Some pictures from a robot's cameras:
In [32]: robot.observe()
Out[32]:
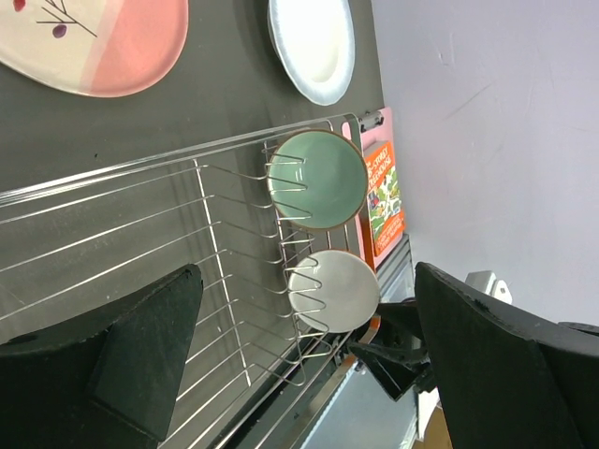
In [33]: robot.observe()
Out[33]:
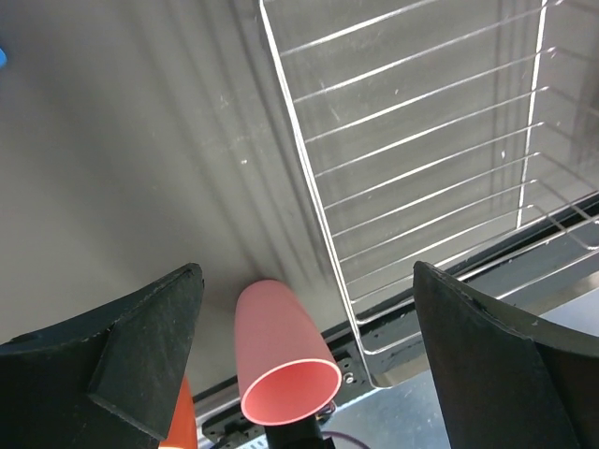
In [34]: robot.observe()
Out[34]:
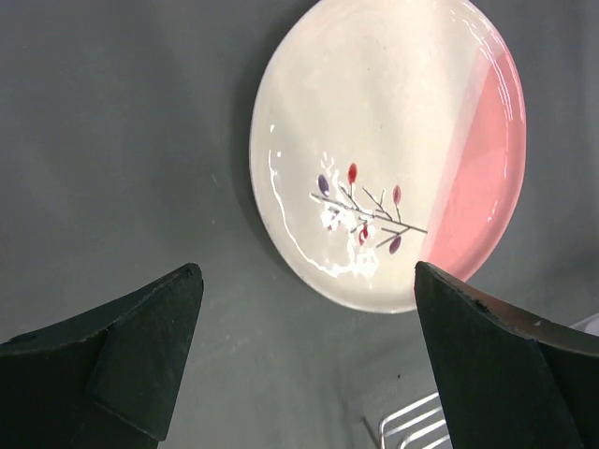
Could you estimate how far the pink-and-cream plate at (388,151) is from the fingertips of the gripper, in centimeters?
12.1 centimetres
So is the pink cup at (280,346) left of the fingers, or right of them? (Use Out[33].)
Left
